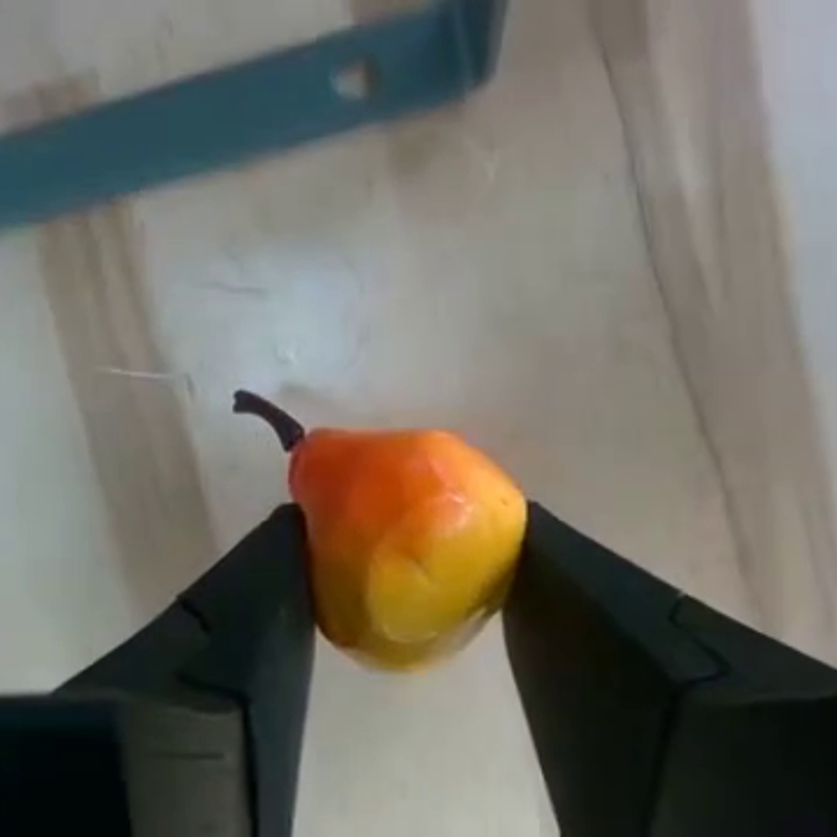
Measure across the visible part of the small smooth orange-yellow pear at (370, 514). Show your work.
Actual span ≈ 2.9 cm
Endpoints: (343, 649), (387, 430)
Apparent span = √((387 - 343)² + (649 - 430)²) = 223 px
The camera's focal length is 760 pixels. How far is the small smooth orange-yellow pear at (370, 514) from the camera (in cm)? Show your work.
Distance from the camera = focal length × actual span / apparent span = 760 × 2.9 / 223 = 9.9 cm
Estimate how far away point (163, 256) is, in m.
0.130
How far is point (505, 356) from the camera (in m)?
0.124
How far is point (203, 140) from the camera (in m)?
0.127
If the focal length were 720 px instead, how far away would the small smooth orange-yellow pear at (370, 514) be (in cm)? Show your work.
Distance from the camera = focal length × actual span / apparent span = 720 × 2.9 / 223 = 9.4 cm
